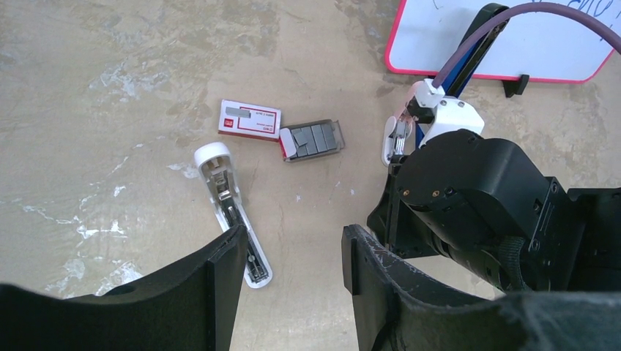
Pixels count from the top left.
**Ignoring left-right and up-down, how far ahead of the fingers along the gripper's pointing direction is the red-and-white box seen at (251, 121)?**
0.209 m

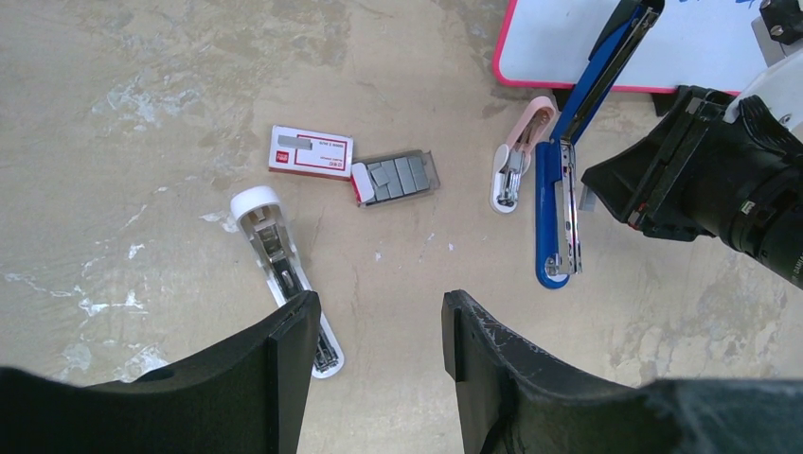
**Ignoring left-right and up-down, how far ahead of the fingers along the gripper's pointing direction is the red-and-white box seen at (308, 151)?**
0.200 m

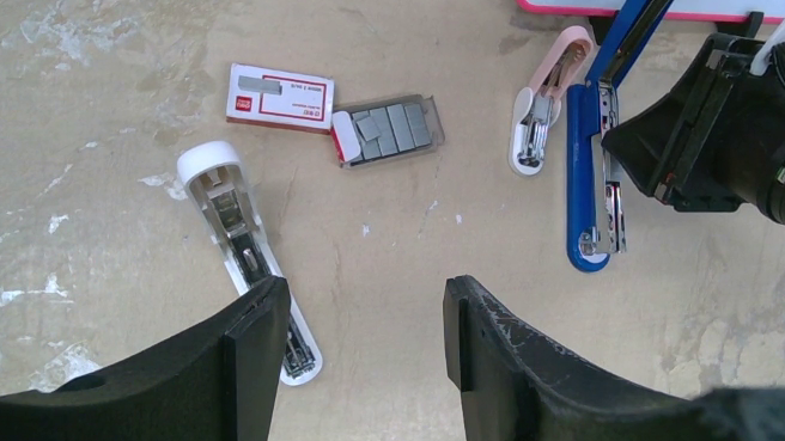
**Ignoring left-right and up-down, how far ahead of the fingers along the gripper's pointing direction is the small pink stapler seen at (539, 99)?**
0.241 m

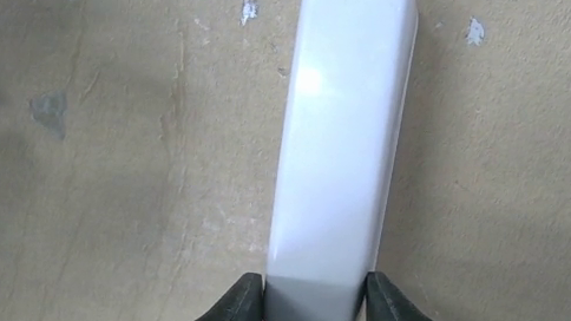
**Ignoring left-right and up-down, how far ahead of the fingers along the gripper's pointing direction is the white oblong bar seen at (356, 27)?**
0.033 m

